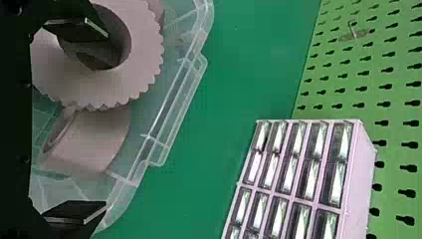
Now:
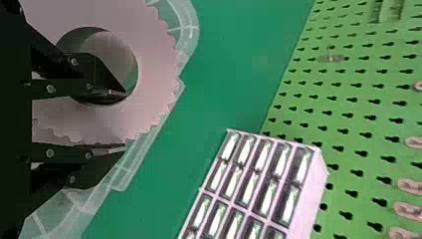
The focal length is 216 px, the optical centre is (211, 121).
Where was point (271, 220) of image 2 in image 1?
[319, 203]
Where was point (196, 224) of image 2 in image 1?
[239, 219]
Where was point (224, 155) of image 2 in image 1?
[257, 146]
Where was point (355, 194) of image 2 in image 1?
[413, 169]
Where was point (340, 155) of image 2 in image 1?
[386, 130]
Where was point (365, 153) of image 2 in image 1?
[416, 123]
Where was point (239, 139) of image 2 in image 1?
[270, 128]
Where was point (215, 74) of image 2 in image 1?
[236, 66]
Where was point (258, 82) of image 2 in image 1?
[280, 71]
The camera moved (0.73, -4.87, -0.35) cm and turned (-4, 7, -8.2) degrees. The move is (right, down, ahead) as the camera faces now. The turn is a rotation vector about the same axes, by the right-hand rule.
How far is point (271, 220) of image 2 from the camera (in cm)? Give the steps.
Same point in image 1: (319, 203)
Lens distortion: small
Without the rotation = (319, 203) rotated by (4, -7, 8.2) degrees = (275, 194)
Parallax in y = 194 - 220 = -26 px
Pixels from centre = 194 - 121 = 73 px
Depth = (focal length * move down - pixels from centre * move ahead) / parallax = (216 * (-4.87) - 73 * (-0.35)) / (-26) = (-1051.92 - (-25.55)) / (-26) = -1026.37 / (-26) = 39.5 cm
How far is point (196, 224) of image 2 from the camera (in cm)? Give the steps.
Same point in image 1: (239, 219)
Lens distortion: small
Without the rotation = (239, 219) rotated by (4, -7, 8.2) degrees = (199, 202)
Parallax in y = 202 - 224 = -22 px
Pixels from centre = 202 - 121 = 81 px
Depth = (focal length * move down - pixels from centre * move ahead) / parallax = (216 * (-4.87) - 81 * (-0.35)) / (-22) = (-1051.92 - (-28.35)) / (-22) = -1023.57 / (-22) = 46.5 cm
